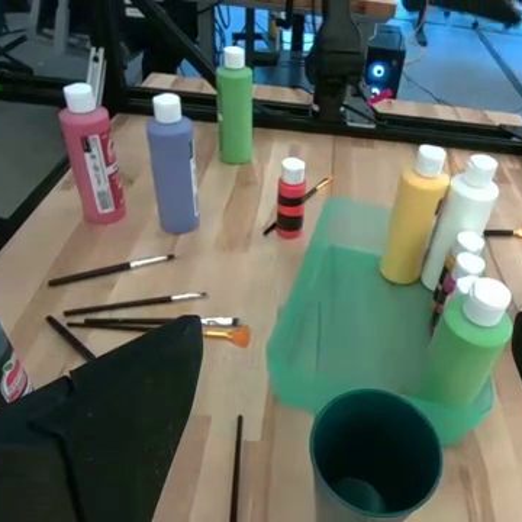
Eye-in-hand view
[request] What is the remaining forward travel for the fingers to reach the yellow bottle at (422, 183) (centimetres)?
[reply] 36.2 centimetres
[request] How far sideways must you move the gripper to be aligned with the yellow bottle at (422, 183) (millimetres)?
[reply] 84 millimetres right
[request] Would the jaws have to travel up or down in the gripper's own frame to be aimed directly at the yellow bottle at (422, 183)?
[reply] down
